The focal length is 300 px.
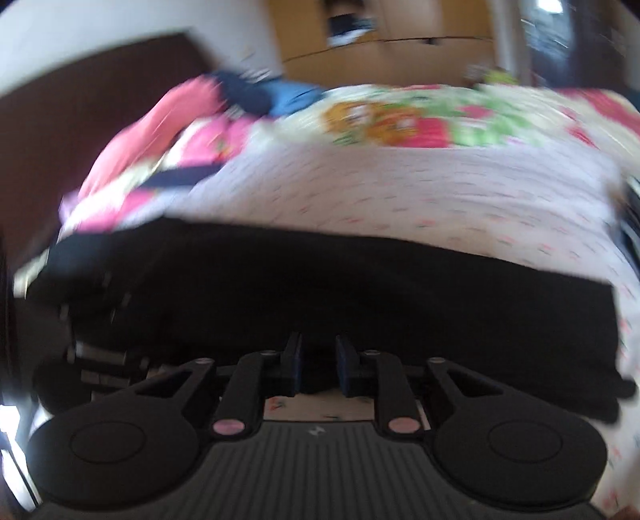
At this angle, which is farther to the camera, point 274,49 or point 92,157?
point 274,49

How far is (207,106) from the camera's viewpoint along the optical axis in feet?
2.76

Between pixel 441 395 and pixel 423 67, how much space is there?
228.9 cm

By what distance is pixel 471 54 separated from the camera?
4.762ft

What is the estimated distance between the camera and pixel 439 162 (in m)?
0.40

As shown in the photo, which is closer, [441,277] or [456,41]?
[441,277]

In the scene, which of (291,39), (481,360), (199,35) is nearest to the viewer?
(481,360)

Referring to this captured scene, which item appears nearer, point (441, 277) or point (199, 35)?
point (441, 277)

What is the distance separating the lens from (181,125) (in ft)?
2.61

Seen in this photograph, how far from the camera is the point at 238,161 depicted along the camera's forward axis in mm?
591

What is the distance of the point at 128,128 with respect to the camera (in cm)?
86.8

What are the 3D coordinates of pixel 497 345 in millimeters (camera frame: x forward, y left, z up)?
(163, -116, -49)

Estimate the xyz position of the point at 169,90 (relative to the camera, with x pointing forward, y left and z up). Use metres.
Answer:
(1.013, 0.656, 0.788)

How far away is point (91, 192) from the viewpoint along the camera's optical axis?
2.012 feet

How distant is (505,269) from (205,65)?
5.273 ft

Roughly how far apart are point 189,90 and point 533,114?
0.96 metres

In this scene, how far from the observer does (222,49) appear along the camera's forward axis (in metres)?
1.43

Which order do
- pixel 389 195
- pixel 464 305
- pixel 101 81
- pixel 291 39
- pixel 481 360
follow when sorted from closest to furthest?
pixel 481 360 → pixel 464 305 → pixel 389 195 → pixel 101 81 → pixel 291 39

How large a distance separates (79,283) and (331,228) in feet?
0.83

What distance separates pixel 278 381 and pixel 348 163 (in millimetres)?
391

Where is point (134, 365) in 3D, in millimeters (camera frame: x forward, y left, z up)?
(184, 138, -71)

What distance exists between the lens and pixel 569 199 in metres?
0.26

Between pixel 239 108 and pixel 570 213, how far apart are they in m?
0.95
